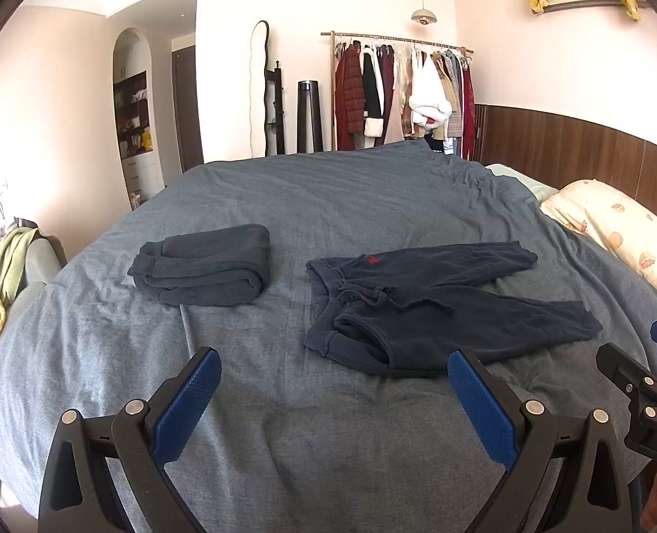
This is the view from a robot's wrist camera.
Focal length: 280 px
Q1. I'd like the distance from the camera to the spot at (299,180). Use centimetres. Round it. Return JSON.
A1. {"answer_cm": 103}

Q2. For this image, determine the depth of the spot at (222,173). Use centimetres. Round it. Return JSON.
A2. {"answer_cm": 121}

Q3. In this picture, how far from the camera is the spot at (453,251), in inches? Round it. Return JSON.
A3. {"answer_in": 21}

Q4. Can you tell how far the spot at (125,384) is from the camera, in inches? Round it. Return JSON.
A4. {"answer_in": 10}

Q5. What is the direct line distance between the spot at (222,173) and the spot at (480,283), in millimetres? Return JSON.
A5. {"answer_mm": 1201}

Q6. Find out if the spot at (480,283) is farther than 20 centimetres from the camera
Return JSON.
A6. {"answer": true}

